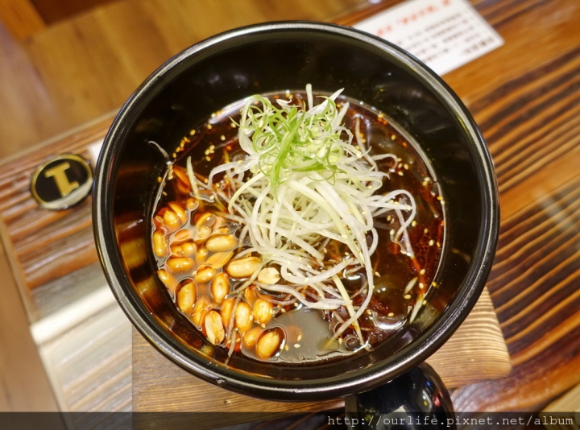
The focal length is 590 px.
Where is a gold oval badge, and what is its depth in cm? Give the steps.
Pixel: (61, 182)
Edge pixels: (33, 196), (89, 167)
Span in the image = √((89 − 33)² + (196 − 167)²) = 63 px
Actual span ≈ 3.6 cm
Distance = focal length × actual span ÷ span in the image = 590 × 3.6 ÷ 63 = 33.7 cm
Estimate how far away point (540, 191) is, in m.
0.346
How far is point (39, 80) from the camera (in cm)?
45.0
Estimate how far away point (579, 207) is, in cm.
34.4
